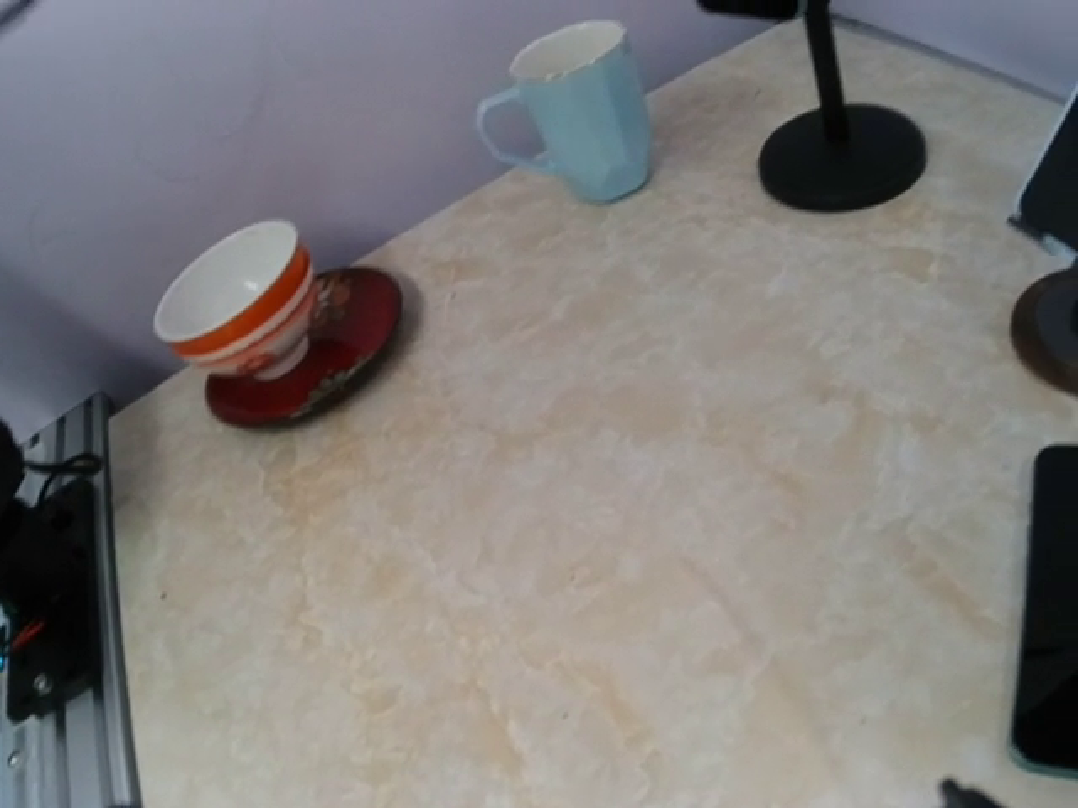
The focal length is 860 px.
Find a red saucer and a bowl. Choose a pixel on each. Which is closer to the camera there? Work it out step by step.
Red saucer: at (357, 310), depth ~ 61.7 cm
Bowl: at (260, 327), depth ~ 53.5 cm
Depths: 53.5 < 61.7
Answer: bowl
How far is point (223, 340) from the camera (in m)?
0.528
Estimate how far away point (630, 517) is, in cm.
41.7
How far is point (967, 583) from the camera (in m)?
0.330
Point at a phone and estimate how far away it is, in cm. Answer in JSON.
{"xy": [1046, 697], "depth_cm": 28.0}
